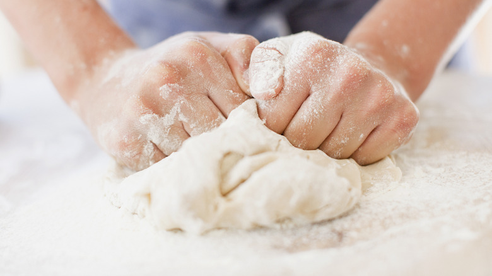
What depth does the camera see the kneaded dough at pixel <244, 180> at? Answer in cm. 29.4
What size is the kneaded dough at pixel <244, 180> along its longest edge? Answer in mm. 160
